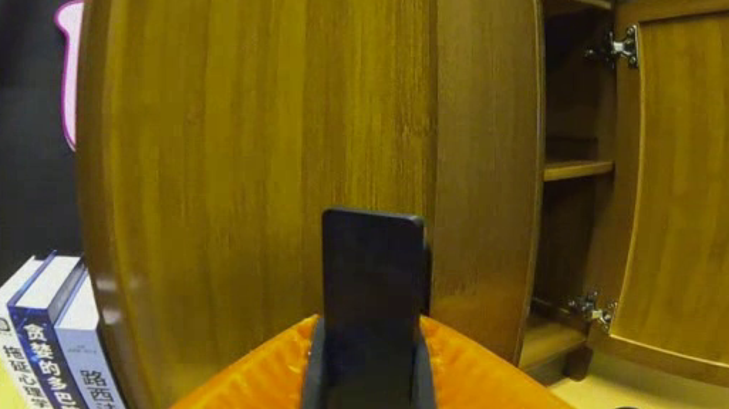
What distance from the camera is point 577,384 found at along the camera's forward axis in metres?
0.586

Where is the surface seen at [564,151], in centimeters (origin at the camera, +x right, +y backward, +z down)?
(25.3, -53.1, -6.7)

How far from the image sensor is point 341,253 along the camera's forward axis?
11.9 centimetres

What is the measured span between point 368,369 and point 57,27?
630 millimetres

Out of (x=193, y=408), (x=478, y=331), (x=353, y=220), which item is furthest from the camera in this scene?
(x=478, y=331)

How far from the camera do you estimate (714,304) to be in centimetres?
38.1

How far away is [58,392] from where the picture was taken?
0.989 feet

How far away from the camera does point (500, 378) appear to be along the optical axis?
0.102 metres

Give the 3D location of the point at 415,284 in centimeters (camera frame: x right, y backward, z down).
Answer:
(1.3, -11.4, 2.4)

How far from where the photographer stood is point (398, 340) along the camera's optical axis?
117 mm

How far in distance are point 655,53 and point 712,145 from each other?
127mm

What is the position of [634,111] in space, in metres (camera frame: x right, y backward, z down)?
(0.293, -0.420, -0.099)

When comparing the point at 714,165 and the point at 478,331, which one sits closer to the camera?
the point at 478,331

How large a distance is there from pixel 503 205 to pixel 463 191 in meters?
0.013

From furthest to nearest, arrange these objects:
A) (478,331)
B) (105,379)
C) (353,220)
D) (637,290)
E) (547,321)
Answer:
(547,321) > (637,290) > (105,379) > (478,331) > (353,220)

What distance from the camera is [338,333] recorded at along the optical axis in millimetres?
123

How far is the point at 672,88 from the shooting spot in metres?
0.376

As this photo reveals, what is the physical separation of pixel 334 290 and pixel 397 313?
0.018 meters

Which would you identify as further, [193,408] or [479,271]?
[479,271]

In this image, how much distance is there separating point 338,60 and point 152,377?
10.51 inches

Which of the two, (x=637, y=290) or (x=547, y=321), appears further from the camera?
(x=547, y=321)

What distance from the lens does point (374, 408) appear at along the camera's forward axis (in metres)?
0.122

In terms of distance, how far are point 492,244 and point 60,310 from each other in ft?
1.127
